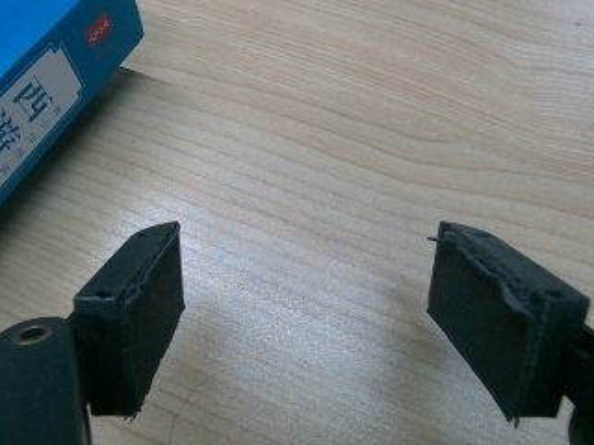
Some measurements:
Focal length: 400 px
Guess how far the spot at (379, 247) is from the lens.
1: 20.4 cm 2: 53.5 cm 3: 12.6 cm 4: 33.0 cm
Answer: 3
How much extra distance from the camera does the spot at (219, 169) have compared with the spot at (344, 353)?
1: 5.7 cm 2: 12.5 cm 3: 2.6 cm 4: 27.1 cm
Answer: 3
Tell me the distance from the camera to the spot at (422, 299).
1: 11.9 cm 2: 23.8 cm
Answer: 1
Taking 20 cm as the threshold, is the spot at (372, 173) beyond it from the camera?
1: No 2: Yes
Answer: 1
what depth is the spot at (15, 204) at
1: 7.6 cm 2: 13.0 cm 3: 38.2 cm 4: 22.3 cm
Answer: 2
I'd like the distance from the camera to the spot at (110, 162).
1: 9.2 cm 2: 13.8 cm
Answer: 2
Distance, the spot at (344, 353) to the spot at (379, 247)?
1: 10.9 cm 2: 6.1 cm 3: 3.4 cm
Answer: 3
